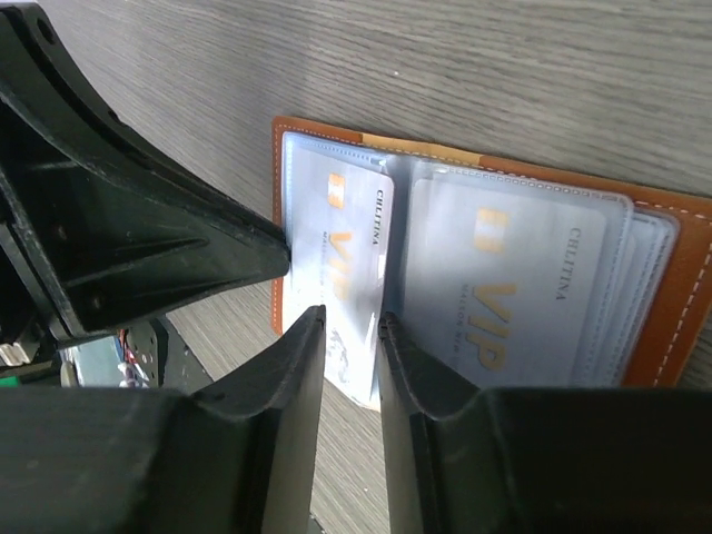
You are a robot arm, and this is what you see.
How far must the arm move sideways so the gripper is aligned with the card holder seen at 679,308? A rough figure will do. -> 7 cm to the right
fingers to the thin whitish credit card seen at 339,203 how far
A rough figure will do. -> 4 cm
